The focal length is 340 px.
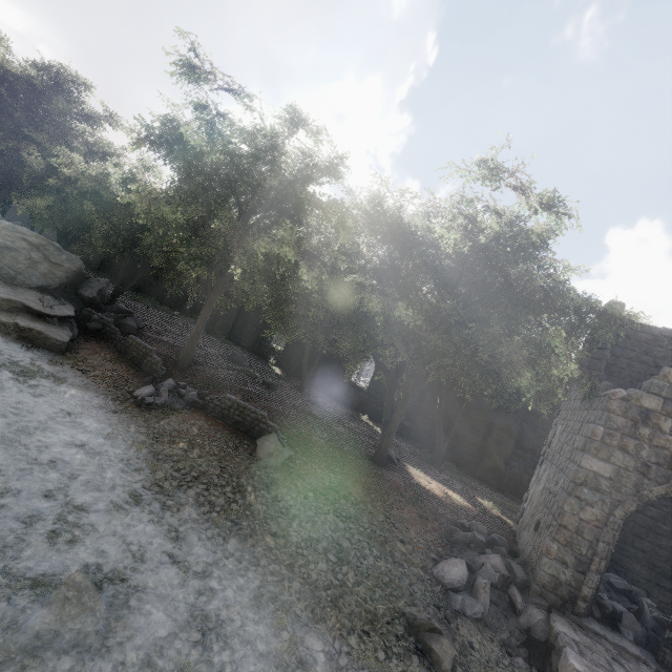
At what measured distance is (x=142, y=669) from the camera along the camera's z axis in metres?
5.05

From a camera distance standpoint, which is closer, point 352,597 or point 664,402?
point 352,597

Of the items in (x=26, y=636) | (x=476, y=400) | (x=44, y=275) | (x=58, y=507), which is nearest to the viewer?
(x=26, y=636)

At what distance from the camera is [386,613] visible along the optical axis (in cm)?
750

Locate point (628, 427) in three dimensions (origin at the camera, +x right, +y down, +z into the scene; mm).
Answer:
(7704, 2420, 8852)

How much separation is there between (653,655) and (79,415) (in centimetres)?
1638

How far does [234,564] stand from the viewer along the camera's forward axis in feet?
23.7

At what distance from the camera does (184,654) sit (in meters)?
5.32

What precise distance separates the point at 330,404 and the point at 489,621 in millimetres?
14857

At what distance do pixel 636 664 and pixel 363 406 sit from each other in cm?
1879

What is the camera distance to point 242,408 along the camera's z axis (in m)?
12.3

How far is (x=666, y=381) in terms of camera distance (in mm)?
8711

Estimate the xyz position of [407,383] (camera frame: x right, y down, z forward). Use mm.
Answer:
(2957, 1964, 13812)

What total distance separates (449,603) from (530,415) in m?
16.6

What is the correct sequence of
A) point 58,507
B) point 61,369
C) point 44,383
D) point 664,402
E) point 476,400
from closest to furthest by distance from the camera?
point 58,507, point 664,402, point 44,383, point 61,369, point 476,400

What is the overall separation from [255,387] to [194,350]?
135 inches

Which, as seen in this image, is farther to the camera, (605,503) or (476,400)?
(476,400)

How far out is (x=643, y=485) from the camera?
8508 millimetres

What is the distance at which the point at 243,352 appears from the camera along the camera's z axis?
27.1 meters

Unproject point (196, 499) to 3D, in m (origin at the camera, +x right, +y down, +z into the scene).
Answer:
(-3.54, 4.15, 8.54)

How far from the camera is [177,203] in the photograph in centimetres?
1349

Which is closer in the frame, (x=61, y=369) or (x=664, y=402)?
(x=664, y=402)

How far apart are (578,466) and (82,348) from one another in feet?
58.6
